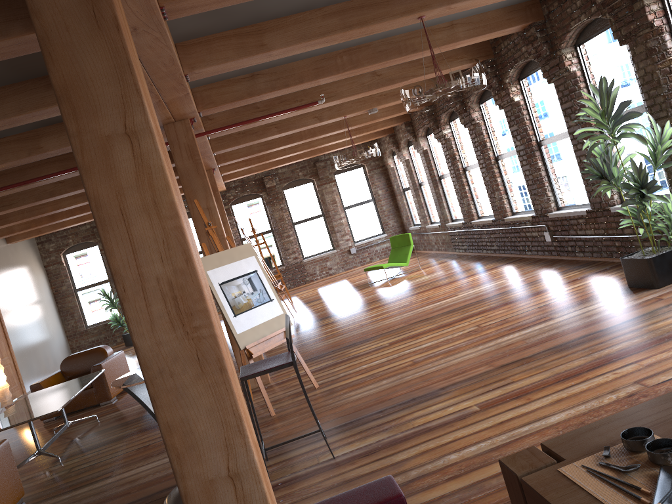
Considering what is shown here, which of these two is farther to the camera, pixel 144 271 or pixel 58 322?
pixel 58 322

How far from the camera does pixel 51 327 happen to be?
46.0 ft

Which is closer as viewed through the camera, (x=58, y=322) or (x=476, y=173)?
(x=476, y=173)

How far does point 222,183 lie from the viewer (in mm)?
13624

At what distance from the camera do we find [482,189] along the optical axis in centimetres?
1089

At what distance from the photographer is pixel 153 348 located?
208 centimetres

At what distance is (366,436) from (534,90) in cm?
593

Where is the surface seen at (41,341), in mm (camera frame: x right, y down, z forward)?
(-6675, 2635, 13154)

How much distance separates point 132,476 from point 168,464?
0.31 m

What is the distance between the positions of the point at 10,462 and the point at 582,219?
22.8ft

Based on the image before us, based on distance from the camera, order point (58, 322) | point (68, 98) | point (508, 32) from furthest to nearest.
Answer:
point (58, 322) → point (508, 32) → point (68, 98)

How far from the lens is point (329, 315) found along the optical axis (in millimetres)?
9733

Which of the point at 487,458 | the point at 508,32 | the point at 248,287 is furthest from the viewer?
the point at 508,32

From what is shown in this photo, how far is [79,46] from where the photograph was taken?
2071mm

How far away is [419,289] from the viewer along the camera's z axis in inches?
379

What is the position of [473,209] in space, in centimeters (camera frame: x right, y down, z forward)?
(270, -30, 1141)

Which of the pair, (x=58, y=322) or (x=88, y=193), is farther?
(x=58, y=322)

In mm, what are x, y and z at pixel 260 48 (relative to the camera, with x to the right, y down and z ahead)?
(-661, -1555, 5111)

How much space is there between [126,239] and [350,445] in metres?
2.63

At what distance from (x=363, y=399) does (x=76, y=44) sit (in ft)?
12.4

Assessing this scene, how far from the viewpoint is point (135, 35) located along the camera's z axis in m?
3.82

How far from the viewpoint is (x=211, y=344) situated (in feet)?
6.92

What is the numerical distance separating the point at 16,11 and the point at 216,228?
10.9ft
